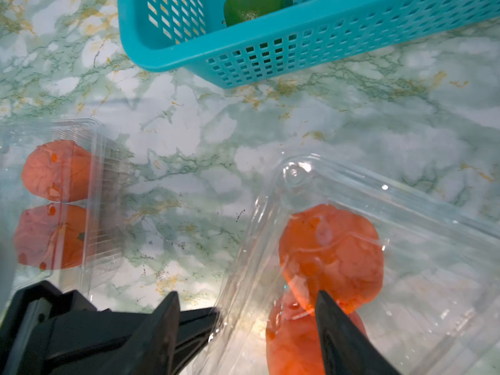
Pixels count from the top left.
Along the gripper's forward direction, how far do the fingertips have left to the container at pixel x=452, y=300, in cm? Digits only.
6

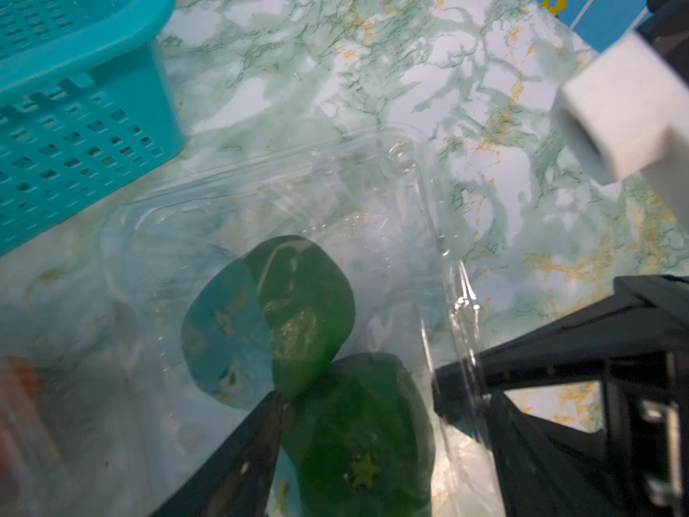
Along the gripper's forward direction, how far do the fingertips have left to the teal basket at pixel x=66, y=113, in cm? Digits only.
7

